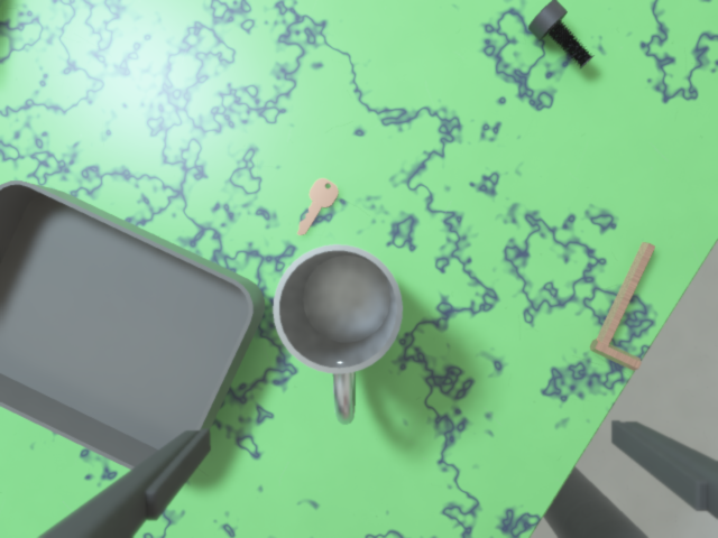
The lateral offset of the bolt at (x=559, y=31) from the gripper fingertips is 11.4 cm to the right.
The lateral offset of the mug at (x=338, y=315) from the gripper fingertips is 3.1 cm to the left.
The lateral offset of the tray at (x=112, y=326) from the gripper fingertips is 18.6 cm to the left.
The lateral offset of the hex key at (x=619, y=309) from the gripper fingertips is 15.6 cm to the right.
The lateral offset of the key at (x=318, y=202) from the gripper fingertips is 4.5 cm to the left.
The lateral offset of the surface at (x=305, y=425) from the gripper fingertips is 5.3 cm to the left.
